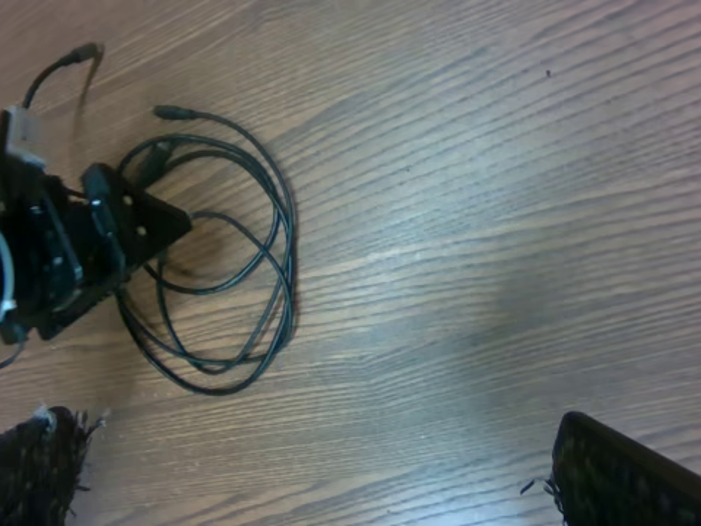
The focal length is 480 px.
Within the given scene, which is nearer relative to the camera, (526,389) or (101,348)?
(526,389)

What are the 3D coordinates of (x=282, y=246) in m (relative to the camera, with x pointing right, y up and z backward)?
(-0.054, 0.013, -0.376)

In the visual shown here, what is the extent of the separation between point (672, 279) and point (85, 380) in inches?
18.77

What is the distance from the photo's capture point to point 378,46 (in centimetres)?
35.3

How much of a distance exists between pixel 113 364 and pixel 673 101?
0.477 meters

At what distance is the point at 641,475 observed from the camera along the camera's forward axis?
0.239 ft

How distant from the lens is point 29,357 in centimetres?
43.8

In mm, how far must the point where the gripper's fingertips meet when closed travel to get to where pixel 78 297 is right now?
231

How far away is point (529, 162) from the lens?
0.332 meters

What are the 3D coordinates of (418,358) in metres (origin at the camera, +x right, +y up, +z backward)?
(0.050, -0.071, -0.355)

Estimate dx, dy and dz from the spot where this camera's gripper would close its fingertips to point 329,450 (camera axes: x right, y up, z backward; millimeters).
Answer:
(-12, -113, -278)

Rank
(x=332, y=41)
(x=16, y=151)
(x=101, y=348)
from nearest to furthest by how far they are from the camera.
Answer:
(x=16, y=151) < (x=332, y=41) < (x=101, y=348)

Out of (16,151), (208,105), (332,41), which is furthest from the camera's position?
(208,105)

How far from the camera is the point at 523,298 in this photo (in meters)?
0.337

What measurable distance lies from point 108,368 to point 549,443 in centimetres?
36.8

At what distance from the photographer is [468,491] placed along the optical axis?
13.78 inches

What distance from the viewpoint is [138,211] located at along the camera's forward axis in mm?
289

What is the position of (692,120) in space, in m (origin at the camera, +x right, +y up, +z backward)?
(0.217, 0.091, -0.310)

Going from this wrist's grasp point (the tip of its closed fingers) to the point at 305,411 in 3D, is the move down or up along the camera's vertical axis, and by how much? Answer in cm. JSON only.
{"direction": "down", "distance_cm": 8.4}

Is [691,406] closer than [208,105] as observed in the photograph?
Yes

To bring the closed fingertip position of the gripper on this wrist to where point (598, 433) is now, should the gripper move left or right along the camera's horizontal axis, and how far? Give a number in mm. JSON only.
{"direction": "right", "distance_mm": 49}

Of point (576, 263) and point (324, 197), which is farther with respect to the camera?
point (324, 197)

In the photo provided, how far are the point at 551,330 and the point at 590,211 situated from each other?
0.085 metres

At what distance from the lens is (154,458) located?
16.16 inches

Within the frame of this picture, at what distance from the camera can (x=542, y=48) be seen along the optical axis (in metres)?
0.328

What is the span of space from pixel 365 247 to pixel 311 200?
5.6 cm

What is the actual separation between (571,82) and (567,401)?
0.711 ft
